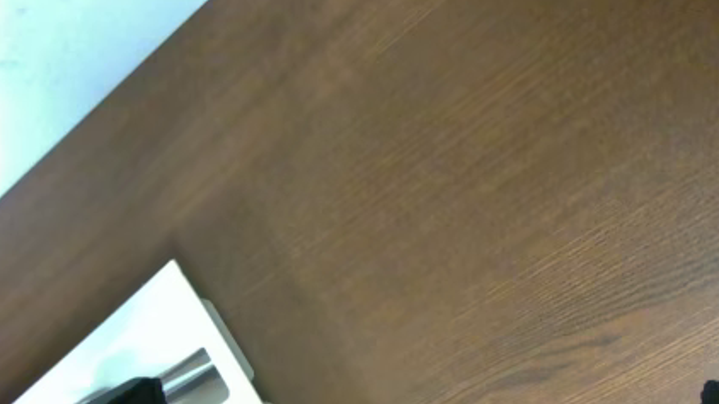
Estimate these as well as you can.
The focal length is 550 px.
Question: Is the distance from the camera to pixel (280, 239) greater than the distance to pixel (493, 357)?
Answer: Yes.

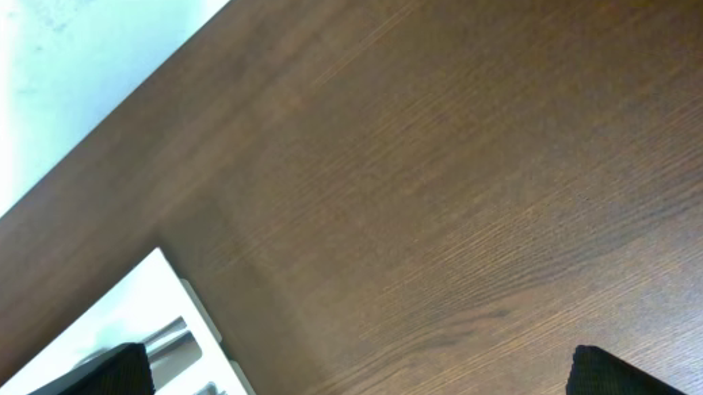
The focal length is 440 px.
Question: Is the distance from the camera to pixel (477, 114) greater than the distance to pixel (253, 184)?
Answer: No.

